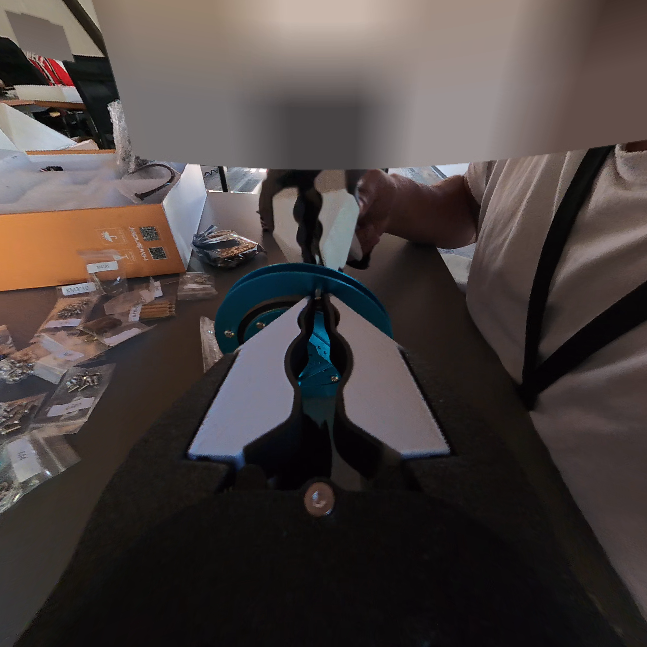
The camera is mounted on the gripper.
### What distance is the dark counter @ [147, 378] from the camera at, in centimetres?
about 23.5 cm

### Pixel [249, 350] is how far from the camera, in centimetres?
about 9.5 cm

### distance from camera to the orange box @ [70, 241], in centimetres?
about 29.9 cm

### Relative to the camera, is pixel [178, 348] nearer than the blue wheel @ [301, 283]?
no

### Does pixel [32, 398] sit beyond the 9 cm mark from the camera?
yes

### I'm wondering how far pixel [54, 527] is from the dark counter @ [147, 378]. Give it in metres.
about 0.105 m

